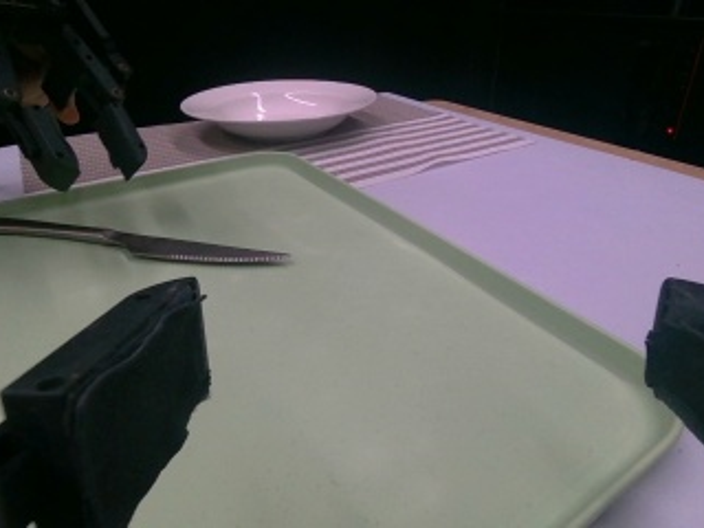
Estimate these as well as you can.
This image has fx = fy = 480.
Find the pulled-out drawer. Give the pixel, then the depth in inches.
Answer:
The camera can't see the pulled-out drawer from here.
please estimate depth for the knife at (177, 251)
Reply in plain English.
Answer:
Approximately 11.3 inches.
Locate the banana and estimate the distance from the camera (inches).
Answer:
I can't spot any banana.
Estimate the real-world distance between the spot at pixel (573, 434) and the spot at pixel (454, 108). Reply in plain English.
Answer:
They're about 20.6 inches apart.
Point to a plate, then give the depth in inches.
Answer:
(278, 104), 23.2 inches
Point to the tray, then give the depth in inches.
Answer:
(381, 386), 7.7 inches
